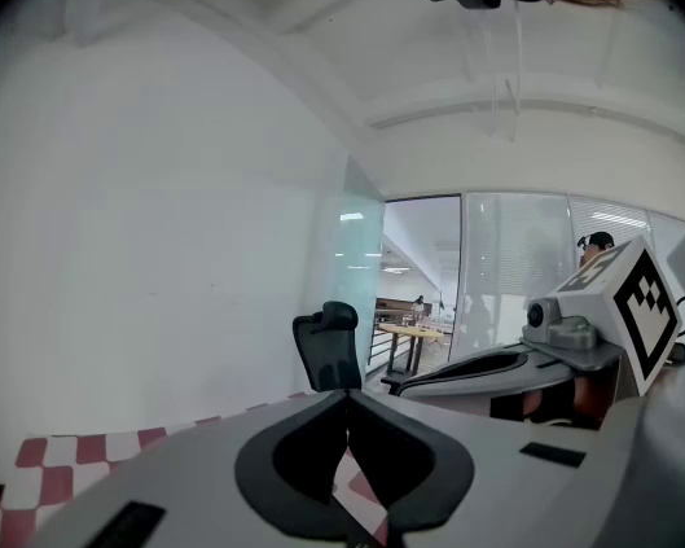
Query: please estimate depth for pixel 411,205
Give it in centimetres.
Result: Approximately 234.2 cm.
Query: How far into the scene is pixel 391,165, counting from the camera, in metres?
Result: 2.299 m from the camera.
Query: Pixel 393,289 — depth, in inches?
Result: 128.3 in from the camera.
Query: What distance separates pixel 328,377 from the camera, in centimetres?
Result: Estimated at 99.2 cm.
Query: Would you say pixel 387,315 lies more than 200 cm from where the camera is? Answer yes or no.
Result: yes
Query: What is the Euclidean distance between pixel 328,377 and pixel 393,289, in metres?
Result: Best guess: 2.477 m.
